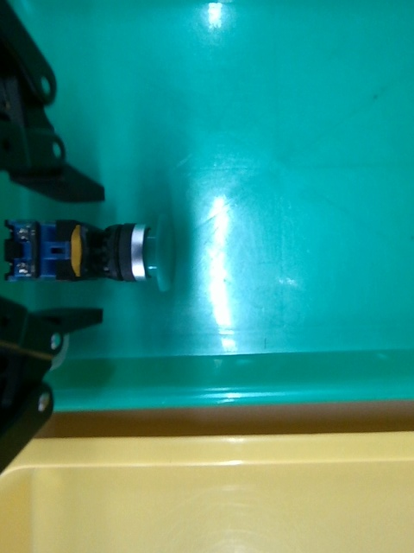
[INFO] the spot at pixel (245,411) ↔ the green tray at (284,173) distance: 135 millimetres
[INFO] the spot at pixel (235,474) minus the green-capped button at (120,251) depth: 31 millimetres
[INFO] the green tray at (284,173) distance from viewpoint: 190 millimetres
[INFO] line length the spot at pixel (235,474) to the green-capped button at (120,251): 141 millimetres
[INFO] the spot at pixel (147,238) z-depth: 164 millimetres
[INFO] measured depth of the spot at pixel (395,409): 187 millimetres
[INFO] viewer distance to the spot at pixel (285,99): 189 millimetres
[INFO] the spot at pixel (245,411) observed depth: 183 millimetres
